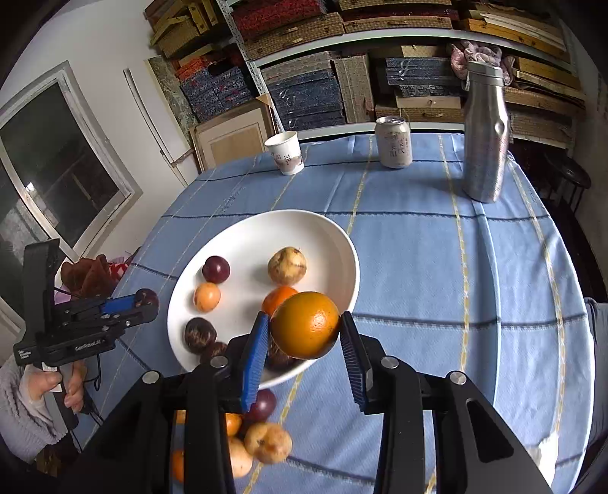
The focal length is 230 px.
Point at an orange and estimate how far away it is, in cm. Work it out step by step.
Location: (304, 323)
Opposite edges: (304, 292), (304, 359)
Size in the image = 359 - 292 = 67 px
Actual size ≈ 3.5 cm
Distance = focal length · actual size / size in the image = 230 · 3.5 / 67 = 12.0 cm
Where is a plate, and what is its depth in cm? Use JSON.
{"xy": [247, 244], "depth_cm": 35.3}
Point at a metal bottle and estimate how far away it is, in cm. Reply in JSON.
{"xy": [480, 136], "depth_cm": 21.9}
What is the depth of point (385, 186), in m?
0.366
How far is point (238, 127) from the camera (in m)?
1.212
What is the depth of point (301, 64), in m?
0.927
